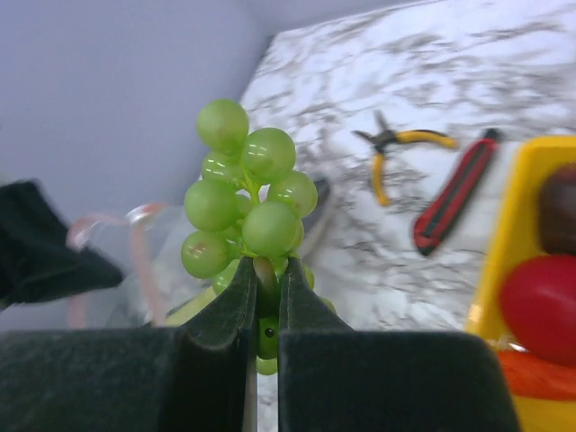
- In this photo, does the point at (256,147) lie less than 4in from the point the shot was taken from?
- No
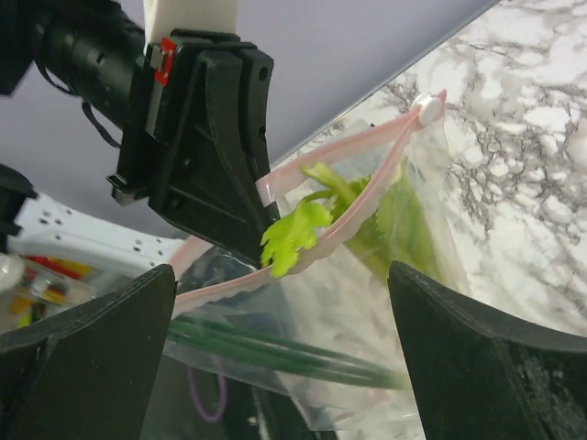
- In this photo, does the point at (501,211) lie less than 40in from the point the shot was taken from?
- Yes
